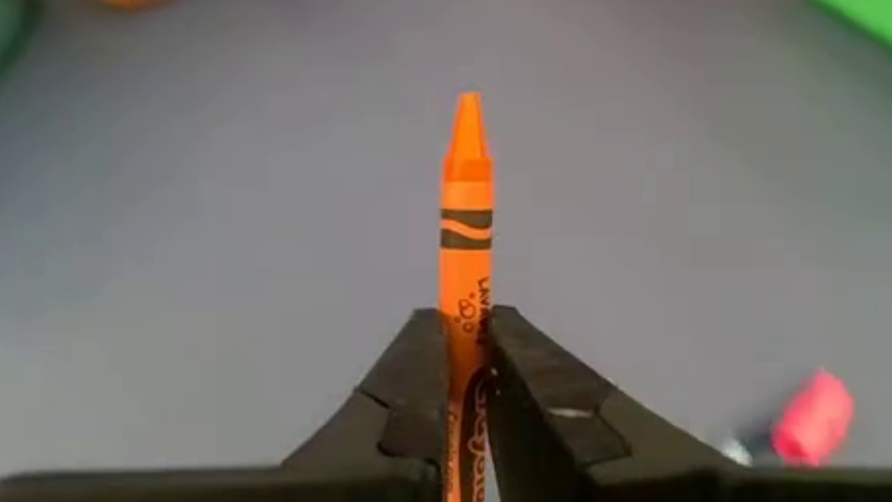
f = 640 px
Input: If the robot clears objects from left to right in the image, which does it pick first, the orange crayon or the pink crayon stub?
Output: the orange crayon
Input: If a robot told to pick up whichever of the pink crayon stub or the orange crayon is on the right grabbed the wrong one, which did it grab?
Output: the orange crayon
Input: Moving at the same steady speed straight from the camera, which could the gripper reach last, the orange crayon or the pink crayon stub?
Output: the pink crayon stub
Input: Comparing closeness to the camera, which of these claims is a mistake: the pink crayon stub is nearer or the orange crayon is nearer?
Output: the pink crayon stub is nearer
